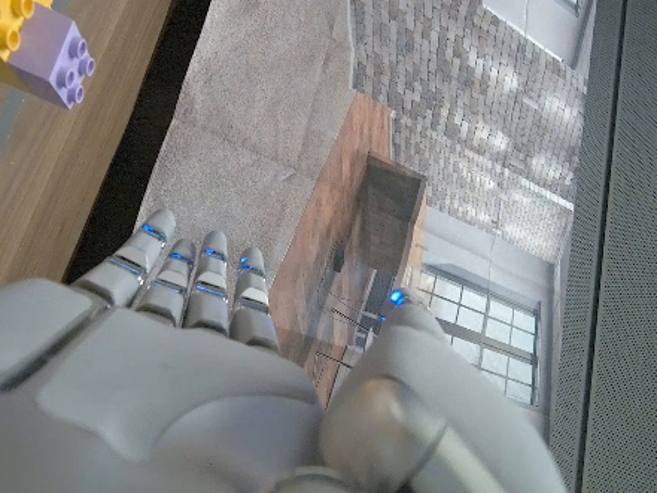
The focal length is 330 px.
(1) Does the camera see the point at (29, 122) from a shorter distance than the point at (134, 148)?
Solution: yes
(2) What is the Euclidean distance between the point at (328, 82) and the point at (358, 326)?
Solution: 14.7 inches
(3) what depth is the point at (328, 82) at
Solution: 22.0 inches
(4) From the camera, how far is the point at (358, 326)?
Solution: 21.1 inches
